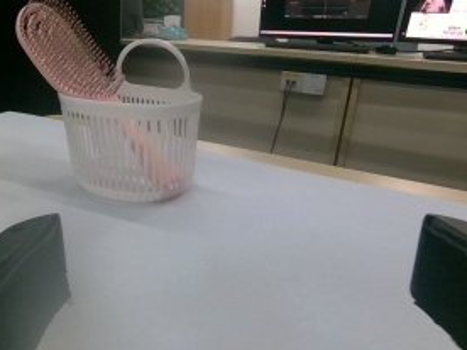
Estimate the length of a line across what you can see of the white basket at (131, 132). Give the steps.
True size ≈ 12.8 cm
Opposite edges: (66, 135), (199, 110)
Size in pixels = √((199 - 66)² + (135 - 110)²) = 135 px
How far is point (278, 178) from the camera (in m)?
0.412
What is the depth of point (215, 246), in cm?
28.8
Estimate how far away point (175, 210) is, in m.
0.340
